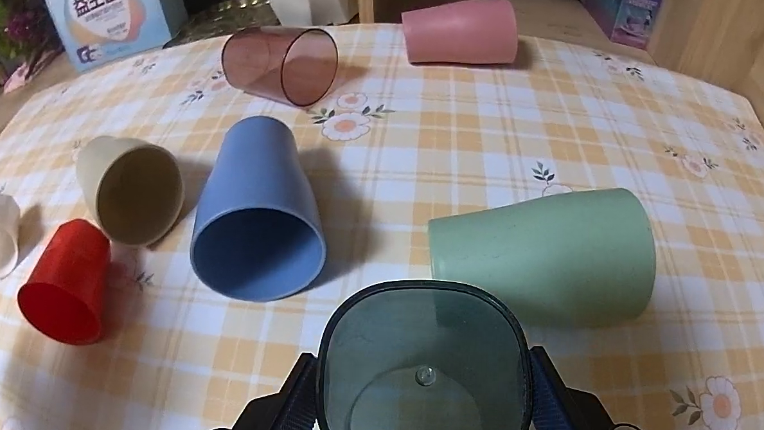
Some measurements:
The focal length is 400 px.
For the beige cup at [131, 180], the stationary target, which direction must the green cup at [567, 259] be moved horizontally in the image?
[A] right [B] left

B

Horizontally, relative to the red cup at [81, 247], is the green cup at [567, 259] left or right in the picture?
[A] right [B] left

A

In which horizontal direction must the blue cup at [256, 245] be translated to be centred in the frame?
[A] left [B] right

B

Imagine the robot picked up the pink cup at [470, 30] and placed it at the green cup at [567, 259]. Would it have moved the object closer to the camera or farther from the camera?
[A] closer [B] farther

A

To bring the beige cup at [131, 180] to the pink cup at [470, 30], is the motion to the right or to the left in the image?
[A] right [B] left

A

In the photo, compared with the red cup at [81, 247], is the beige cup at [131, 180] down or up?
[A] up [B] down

A

